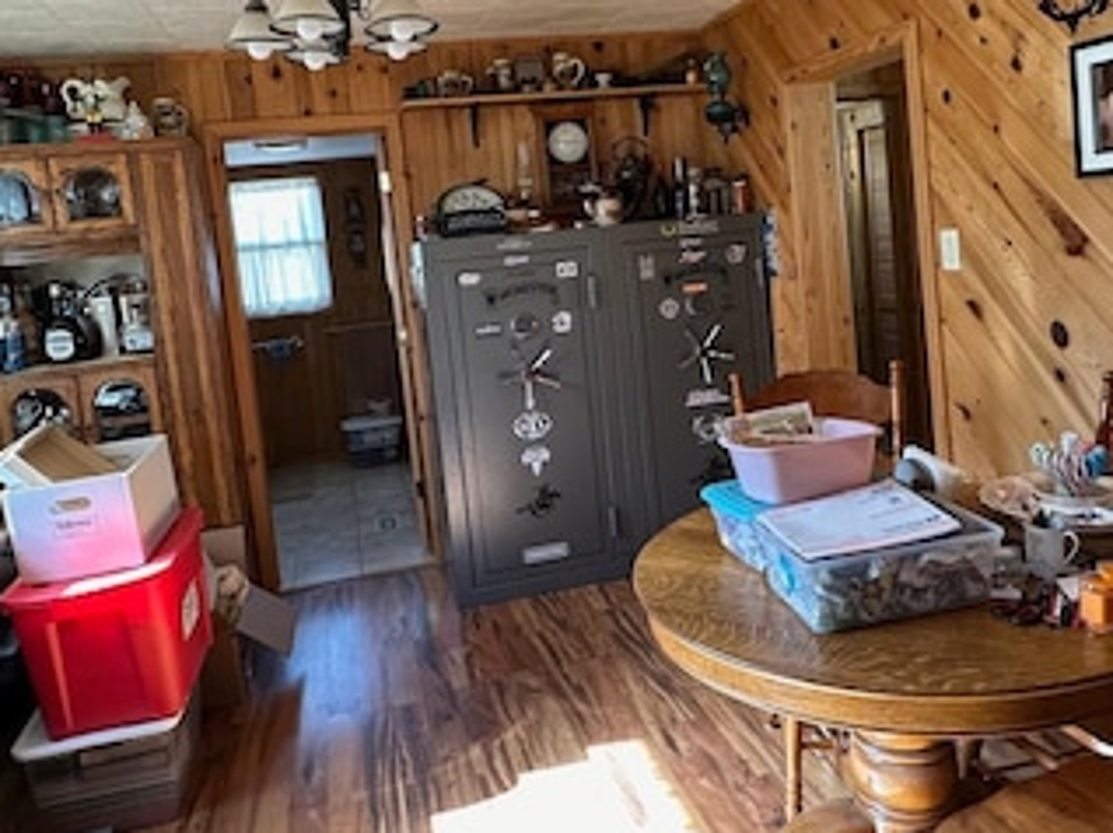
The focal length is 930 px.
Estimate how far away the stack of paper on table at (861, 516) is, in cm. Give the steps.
Endpoints: (773, 537), (940, 506)
Physical span ~ 29.0 cm
Span in pixels = sqrt((940 - 773)**2 + (537 - 506)**2) = 170 px
Distance = focal length * physical span / span in pixels = 930 * 29.0 / 170 = 158.6 cm
